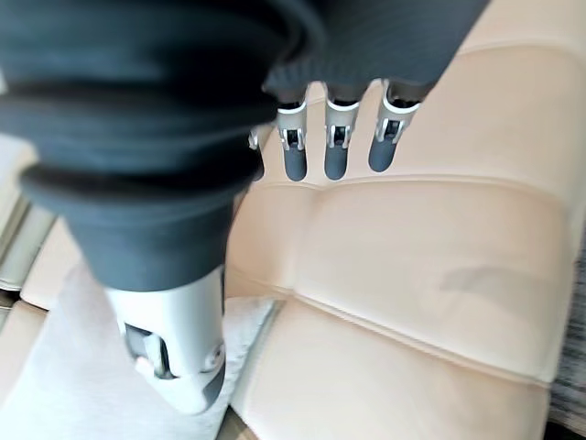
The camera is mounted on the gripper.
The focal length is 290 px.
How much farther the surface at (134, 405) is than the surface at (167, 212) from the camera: 14.7 in.
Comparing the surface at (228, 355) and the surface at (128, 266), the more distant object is the surface at (228, 355).
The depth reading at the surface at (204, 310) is 2.9 in.
